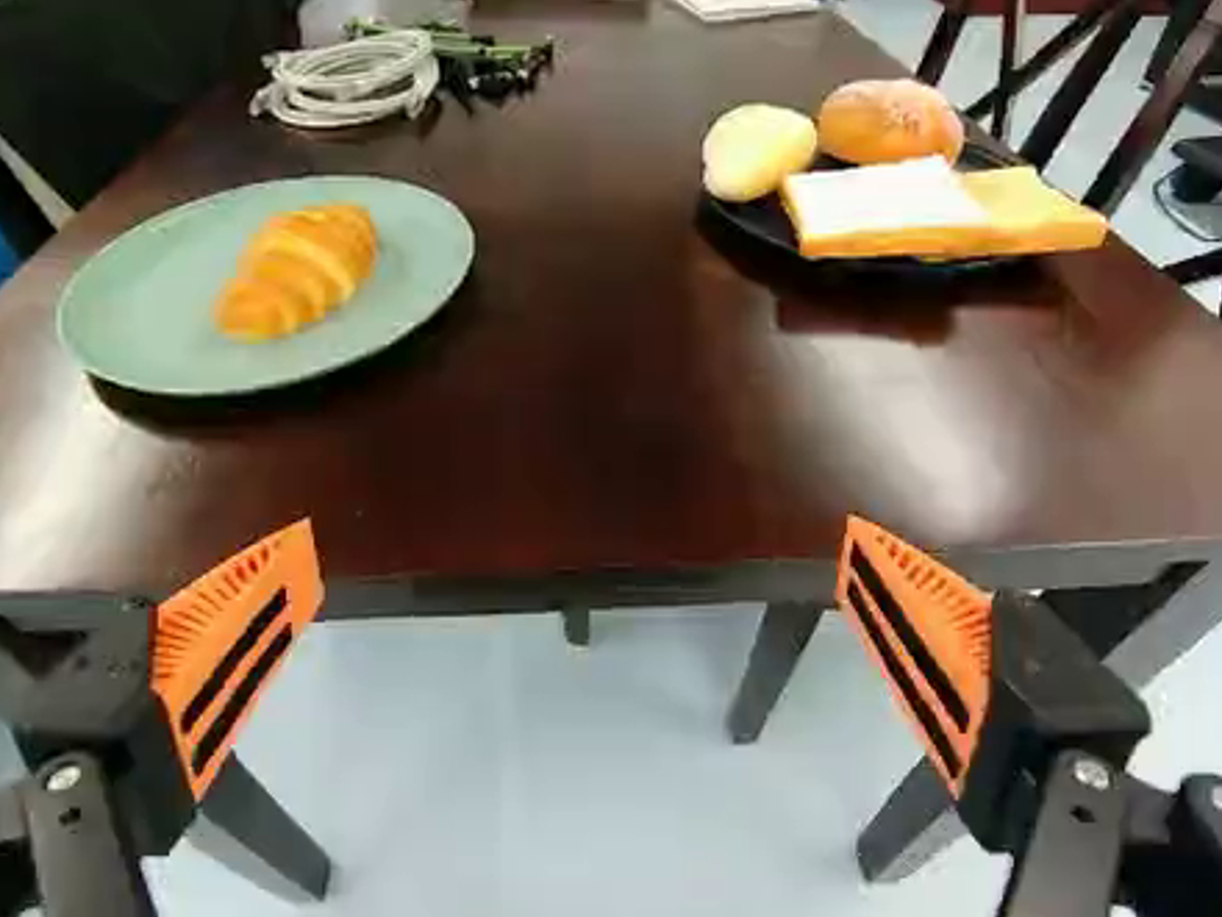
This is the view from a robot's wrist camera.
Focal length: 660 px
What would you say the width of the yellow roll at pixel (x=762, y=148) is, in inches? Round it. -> I'd say 4 in.
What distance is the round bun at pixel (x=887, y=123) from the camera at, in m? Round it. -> Depth: 0.48 m.
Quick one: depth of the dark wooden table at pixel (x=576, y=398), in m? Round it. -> Depth: 0.36 m.
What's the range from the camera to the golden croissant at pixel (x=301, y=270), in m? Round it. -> About 0.40 m.
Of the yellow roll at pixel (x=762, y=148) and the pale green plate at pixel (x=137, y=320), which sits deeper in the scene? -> I'd go with the yellow roll.
